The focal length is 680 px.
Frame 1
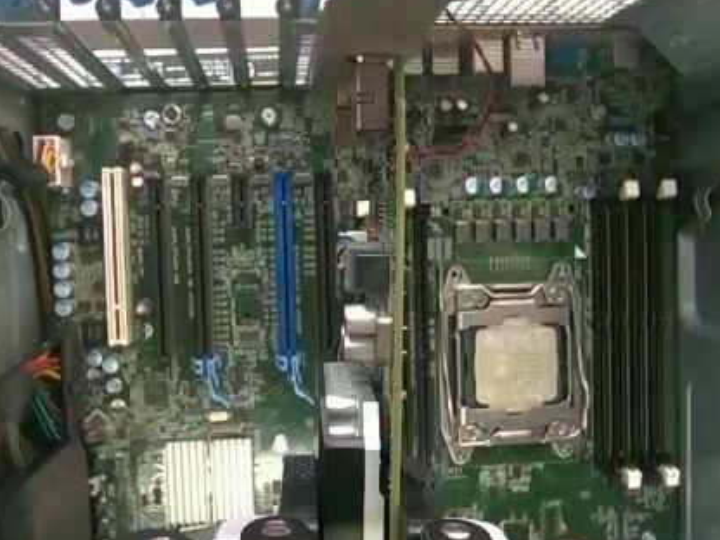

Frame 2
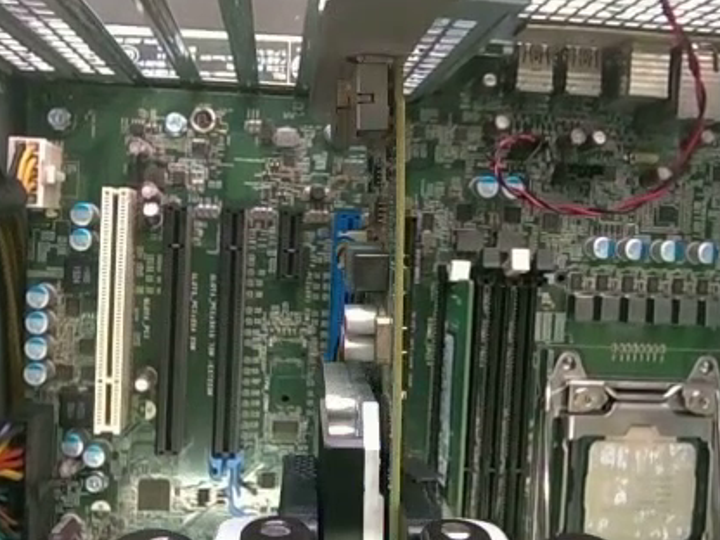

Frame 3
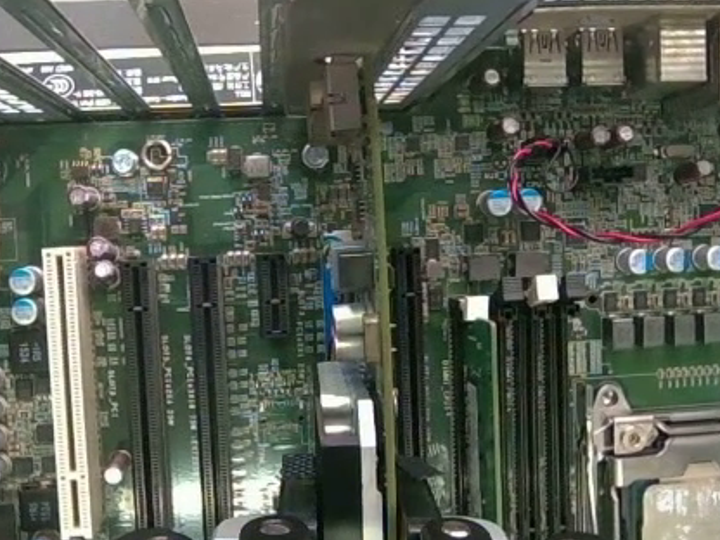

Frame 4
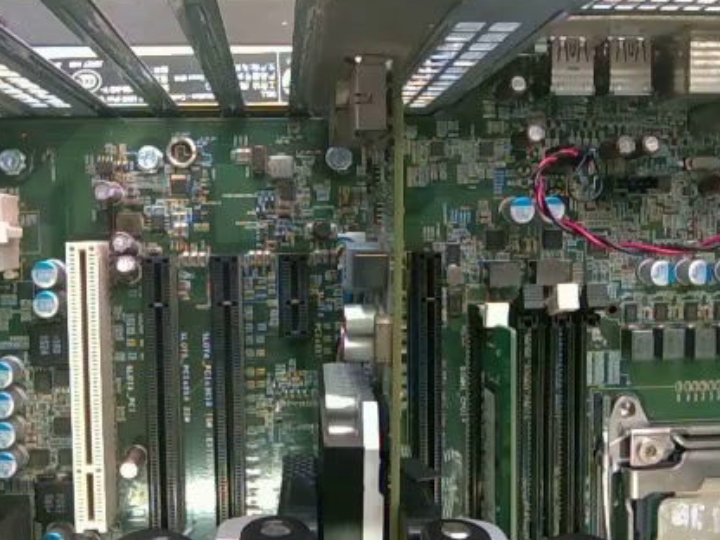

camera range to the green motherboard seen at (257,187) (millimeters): 210
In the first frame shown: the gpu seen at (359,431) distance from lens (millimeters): 126
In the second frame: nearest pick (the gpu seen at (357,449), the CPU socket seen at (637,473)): gpu
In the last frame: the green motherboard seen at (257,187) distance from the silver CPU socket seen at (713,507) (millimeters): 180
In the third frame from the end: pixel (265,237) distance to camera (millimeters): 250
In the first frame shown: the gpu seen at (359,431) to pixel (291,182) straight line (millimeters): 229
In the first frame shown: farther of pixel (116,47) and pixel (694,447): pixel (694,447)
